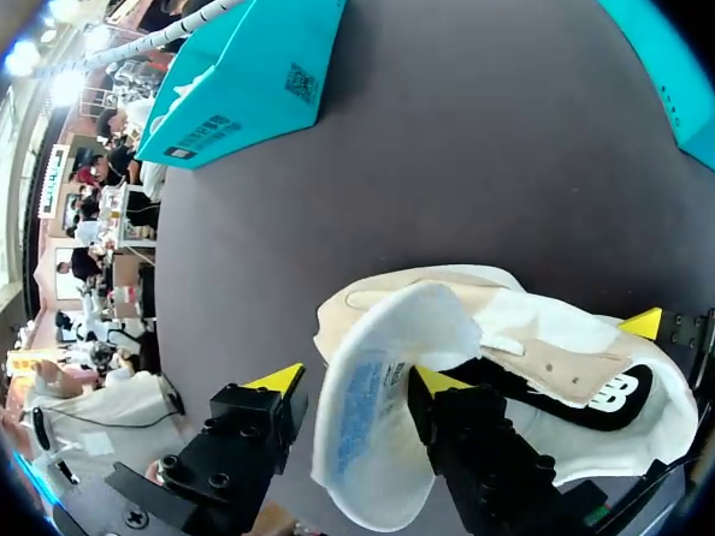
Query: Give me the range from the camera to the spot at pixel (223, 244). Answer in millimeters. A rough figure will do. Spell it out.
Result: three hundred forty-seven millimetres
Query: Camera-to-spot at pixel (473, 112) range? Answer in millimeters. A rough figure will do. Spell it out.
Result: one hundred seventy-four millimetres
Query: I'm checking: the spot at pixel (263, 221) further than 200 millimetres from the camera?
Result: yes
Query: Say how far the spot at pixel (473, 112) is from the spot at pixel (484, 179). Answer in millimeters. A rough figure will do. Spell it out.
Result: sixty-five millimetres
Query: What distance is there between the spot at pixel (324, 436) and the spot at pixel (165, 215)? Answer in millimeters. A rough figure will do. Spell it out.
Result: six hundred ninety millimetres
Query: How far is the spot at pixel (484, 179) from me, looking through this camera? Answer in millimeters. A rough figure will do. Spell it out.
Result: one hundred seventy-five millimetres
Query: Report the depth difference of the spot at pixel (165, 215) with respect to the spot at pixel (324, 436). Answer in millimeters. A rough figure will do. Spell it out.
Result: four hundred forty-two millimetres
